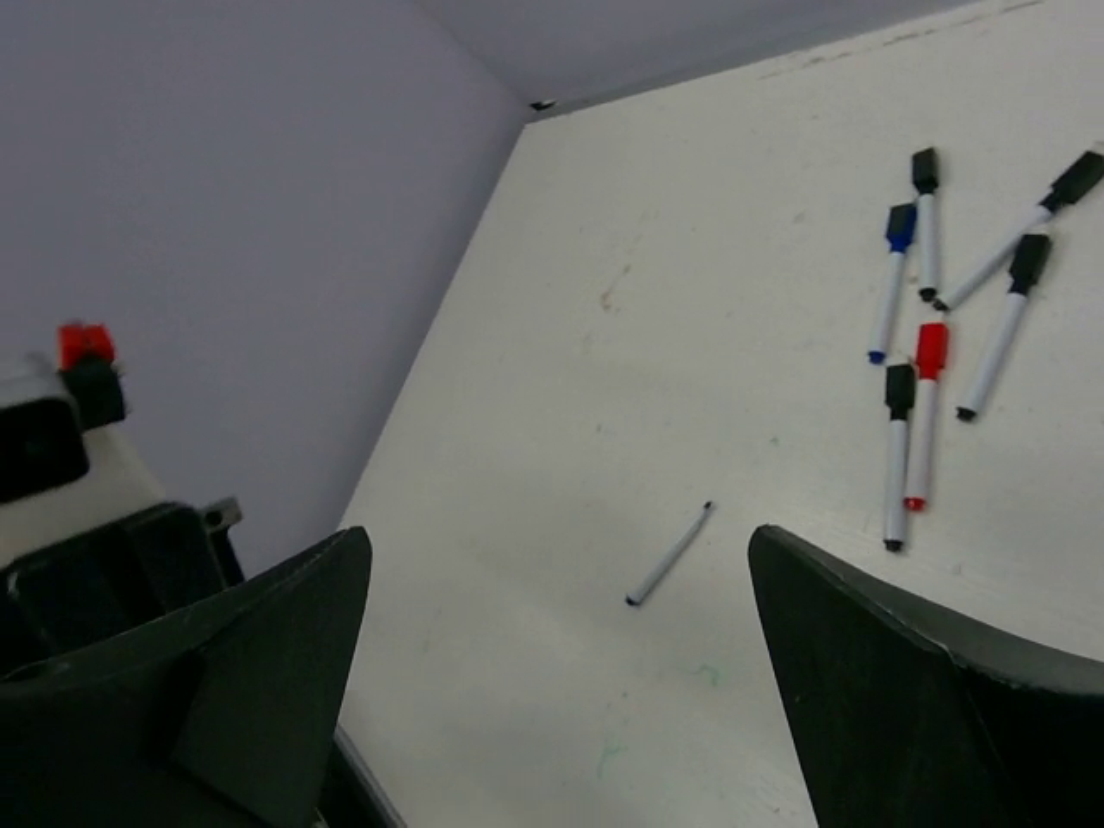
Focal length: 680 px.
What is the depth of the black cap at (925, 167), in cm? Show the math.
Physical size ≈ 2.8 cm
Opposite edges: (925, 150), (925, 194)
Apparent size = 194 − 150 = 44 px
Depth = focal length × physical size ÷ apparent size = 680 × 2.8 ÷ 44 = 43.3 cm
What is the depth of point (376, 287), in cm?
81.1
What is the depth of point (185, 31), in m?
0.653
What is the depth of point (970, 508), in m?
0.333
